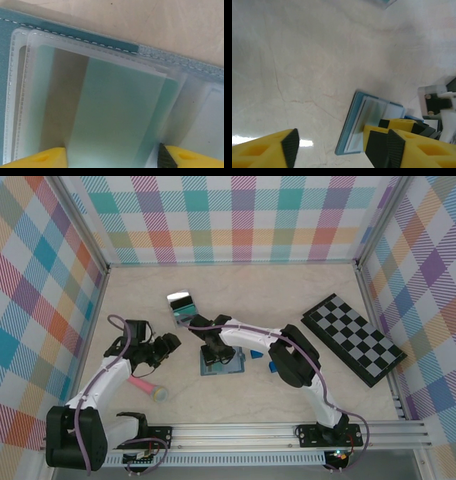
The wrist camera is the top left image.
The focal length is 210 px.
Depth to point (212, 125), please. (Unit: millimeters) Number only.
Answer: 85
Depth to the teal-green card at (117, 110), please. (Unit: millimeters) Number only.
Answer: 83
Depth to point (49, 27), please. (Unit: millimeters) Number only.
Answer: 79
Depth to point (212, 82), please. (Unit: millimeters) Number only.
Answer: 79
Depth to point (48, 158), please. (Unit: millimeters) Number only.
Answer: 78
